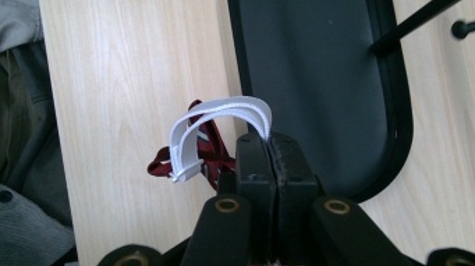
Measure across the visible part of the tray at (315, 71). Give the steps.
Real span ≈ 15.5 cm
Edges: (245, 92), (404, 67)
Apparent span = √((404 − 245)² + (92 − 67)²) = 161 px
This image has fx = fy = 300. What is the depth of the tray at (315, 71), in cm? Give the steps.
Depth = focal length × real span ÷ apparent span = 300 × 15.5 ÷ 161 = 28.9 cm
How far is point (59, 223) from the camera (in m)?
0.418
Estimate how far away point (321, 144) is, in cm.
31.0
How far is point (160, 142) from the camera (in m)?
0.314
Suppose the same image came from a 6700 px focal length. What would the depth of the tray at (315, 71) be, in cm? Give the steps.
Depth = focal length × real span ÷ apparent span = 6700 × 15.5 ÷ 161 = 645.0 cm
